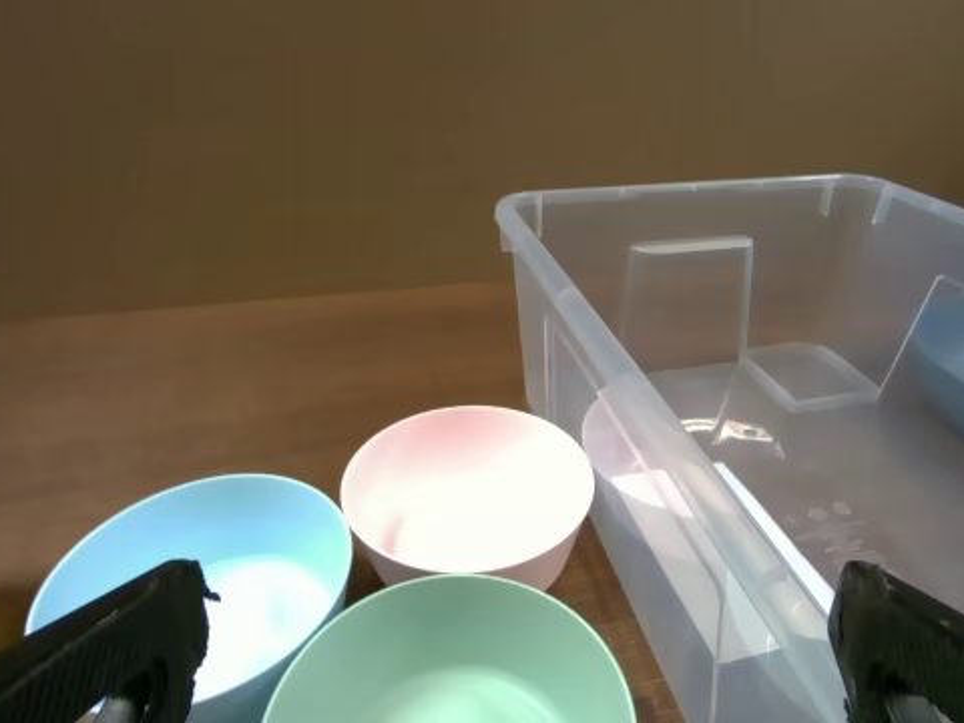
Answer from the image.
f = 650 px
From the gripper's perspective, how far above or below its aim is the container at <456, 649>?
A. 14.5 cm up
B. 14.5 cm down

B. 14.5 cm down

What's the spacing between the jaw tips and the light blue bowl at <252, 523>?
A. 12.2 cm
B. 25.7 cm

B. 25.7 cm

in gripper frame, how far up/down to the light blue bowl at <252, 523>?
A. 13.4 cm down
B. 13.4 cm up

A. 13.4 cm down

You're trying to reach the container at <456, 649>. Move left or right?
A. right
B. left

B. left

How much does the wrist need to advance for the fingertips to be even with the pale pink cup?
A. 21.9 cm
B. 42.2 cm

A. 21.9 cm

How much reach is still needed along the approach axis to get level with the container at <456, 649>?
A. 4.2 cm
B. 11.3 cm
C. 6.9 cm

B. 11.3 cm

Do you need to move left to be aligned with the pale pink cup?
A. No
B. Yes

B. Yes

